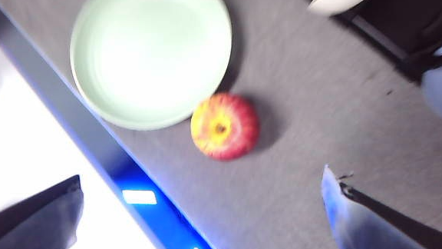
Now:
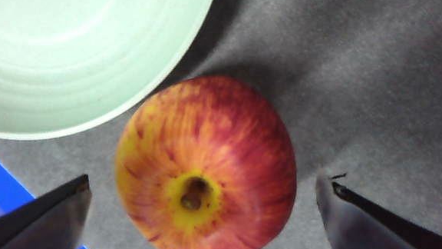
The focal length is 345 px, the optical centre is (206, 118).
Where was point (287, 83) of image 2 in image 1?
[259, 105]
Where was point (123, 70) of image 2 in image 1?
[190, 101]
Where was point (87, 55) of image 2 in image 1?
[175, 98]
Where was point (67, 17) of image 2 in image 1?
[168, 83]
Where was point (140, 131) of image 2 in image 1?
[202, 105]
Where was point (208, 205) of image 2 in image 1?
[225, 132]
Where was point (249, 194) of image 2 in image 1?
[239, 123]
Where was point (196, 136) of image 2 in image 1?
[221, 103]
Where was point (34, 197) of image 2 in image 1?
[141, 167]
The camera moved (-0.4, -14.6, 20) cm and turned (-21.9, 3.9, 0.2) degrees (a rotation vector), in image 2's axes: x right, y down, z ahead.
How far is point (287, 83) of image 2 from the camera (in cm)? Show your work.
Match in image 1: (259, 105)
Lens distortion: small
Without the rotation = (259, 105) rotated by (21.9, -3.9, -0.2) degrees = (238, -35)
Parallax in y = -35 − 83 = -118 px
Pixels from centre = -35 − 118 = -153 px
Depth = (focal length × move down − pixels from centre × move ahead) / parallax = (345 × (-14.6) − (-153) × 20) / (-118) = (-5037 − (-3060)) / (-118) = -1977 / (-118) = 16.8 cm
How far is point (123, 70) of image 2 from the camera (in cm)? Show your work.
Match in image 1: (190, 101)
Lens distortion: small
Without the rotation = (190, 101) rotated by (21.9, -3.9, -0.2) degrees = (163, -41)
Parallax in y = -41 − 70 = -111 px
Pixels from centre = -41 − 118 = -159 px
Depth = (focal length × move down − pixels from centre × move ahead) / parallax = (345 × (-14.6) − (-159) × 20) / (-111) = (-5037 − (-3180)) / (-111) = -1857 / (-111) = 16.7 cm
